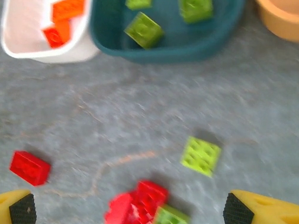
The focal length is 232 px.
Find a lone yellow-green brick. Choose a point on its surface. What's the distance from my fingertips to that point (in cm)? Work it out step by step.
Where the fingertips would meet: pixel (129, 200), depth ≈ 9.3 cm
Lone yellow-green brick: pixel (201, 154), depth ≈ 24.1 cm
Ahead = object depth - fingertip depth = 24.1 - 9.3 = 14.8 cm
Right of the fingertips ≈ 7.6 cm
Down from the fingertips ≈ 0.8 cm
Straight-line distance = √(ahead² + right² + down²) = √(14.8² + 7.6² + 0.8²) = 16.7 cm
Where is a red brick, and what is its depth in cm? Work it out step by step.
Position in the image: (29, 167)
Edge pixels: (24, 179), (35, 157)
Apparent size = √((35 - 24)² + (179 - 157)²) = 25 px
True size ≈ 3.7 cm
Distance = focal length · true size / apparent size = 232 · 3.7 / 25 = 34.3 cm
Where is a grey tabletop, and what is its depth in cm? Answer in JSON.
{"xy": [292, 120], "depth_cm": 22.5}
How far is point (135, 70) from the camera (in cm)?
31.0
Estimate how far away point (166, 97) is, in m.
0.286
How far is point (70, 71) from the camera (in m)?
0.361
